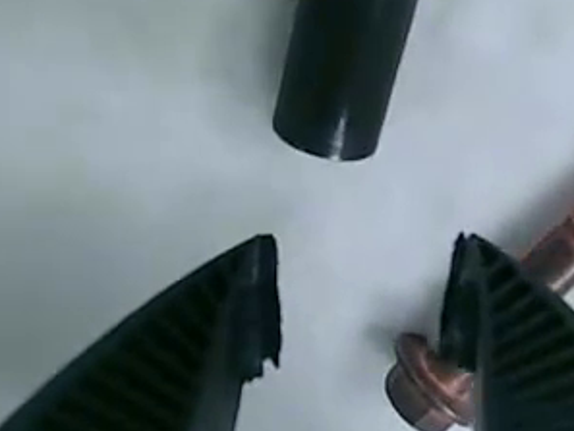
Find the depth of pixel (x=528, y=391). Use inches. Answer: 3.9 in
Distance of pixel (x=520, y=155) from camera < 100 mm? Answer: no
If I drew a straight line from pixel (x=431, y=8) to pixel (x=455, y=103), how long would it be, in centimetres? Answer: 1.8 cm
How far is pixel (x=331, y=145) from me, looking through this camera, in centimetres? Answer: 14.2 cm
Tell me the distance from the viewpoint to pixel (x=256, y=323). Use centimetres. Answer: 12.5 cm
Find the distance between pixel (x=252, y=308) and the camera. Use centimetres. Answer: 12.4 cm
